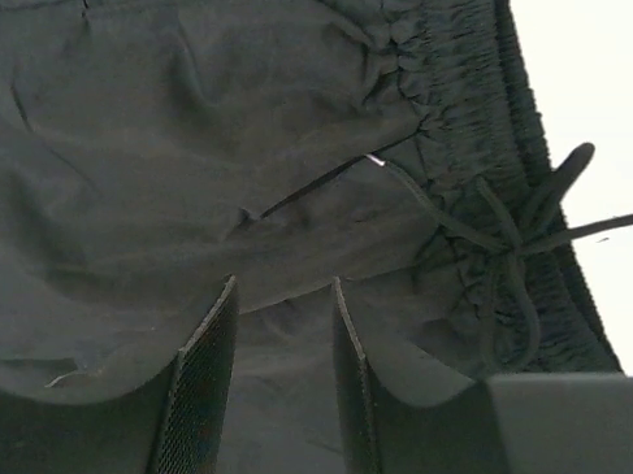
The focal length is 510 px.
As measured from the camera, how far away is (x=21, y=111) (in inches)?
10.86

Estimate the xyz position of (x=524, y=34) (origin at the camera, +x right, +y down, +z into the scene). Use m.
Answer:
(0.091, -0.089, 0.222)

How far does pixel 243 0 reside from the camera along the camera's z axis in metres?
0.217

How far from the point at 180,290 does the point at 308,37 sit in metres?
0.157

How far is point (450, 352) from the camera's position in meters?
0.262

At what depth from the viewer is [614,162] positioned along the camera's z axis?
9.14 inches

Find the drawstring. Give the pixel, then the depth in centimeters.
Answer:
[512, 260], 23.1 centimeters

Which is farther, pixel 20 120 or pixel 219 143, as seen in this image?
pixel 20 120

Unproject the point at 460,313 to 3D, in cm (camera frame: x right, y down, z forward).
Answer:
(7.1, 3.8, 25.4)

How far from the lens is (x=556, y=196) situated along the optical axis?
22.1 cm

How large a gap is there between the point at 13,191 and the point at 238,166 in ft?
0.517

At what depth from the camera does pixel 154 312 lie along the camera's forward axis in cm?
29.6

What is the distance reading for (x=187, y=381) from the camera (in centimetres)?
8.6

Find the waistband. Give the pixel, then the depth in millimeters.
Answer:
(473, 104), 218 millimeters

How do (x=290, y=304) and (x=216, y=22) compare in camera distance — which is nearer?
(x=216, y=22)

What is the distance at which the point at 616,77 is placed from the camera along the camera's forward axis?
0.219m

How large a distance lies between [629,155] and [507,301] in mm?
85

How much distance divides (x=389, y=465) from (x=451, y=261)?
20.2 cm

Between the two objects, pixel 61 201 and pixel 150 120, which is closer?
pixel 150 120
